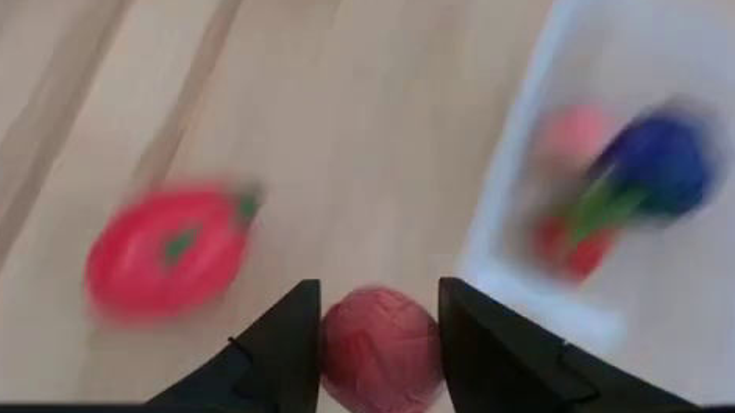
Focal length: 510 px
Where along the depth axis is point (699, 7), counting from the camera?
About 31.5 cm from the camera.

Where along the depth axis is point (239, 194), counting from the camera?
About 19.2 cm from the camera.

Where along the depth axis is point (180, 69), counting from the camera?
About 23.4 cm from the camera.

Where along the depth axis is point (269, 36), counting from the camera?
About 24.8 cm from the camera.

